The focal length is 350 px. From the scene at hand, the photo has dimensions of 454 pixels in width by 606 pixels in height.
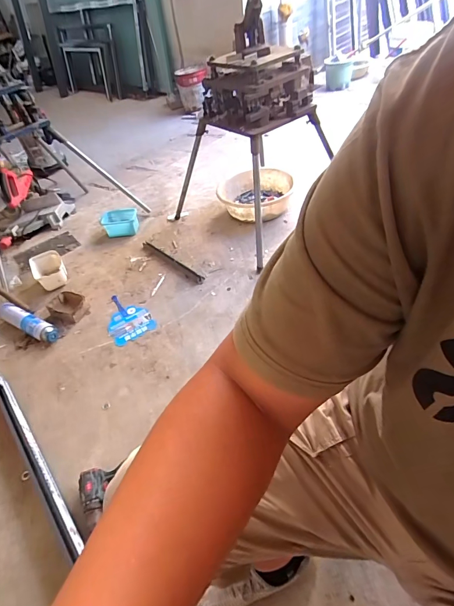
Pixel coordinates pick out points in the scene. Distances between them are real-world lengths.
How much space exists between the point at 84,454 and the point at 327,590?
2.187 ft

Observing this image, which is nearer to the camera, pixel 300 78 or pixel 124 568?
pixel 124 568

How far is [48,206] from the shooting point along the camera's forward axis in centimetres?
198.6

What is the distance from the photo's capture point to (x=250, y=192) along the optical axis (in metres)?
1.832

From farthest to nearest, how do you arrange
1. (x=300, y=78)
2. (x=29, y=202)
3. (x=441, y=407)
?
1. (x=29, y=202)
2. (x=300, y=78)
3. (x=441, y=407)

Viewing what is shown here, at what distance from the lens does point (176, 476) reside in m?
0.232

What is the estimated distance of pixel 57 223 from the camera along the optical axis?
1889mm

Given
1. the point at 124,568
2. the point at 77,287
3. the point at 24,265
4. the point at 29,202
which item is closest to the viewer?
the point at 124,568

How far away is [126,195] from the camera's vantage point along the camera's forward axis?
6.546 ft

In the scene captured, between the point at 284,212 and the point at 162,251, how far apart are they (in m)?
0.604

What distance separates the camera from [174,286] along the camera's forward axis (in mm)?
1417

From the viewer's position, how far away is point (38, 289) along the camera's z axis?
1515 millimetres

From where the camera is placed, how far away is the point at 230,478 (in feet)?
0.802

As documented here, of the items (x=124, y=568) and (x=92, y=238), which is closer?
(x=124, y=568)

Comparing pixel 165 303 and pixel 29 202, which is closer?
pixel 165 303

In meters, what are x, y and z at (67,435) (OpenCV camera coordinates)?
(-0.462, 0.384, 1.005)

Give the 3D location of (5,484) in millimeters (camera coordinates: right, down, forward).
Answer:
(-611, 500, 952)

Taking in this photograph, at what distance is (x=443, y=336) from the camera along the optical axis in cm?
22.4

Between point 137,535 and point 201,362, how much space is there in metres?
0.984

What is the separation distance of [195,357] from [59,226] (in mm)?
1218

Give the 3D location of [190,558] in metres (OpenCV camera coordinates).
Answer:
(-0.022, 0.153, 0.208)

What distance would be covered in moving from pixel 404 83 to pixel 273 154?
167.1cm

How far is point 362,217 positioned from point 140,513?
0.226m
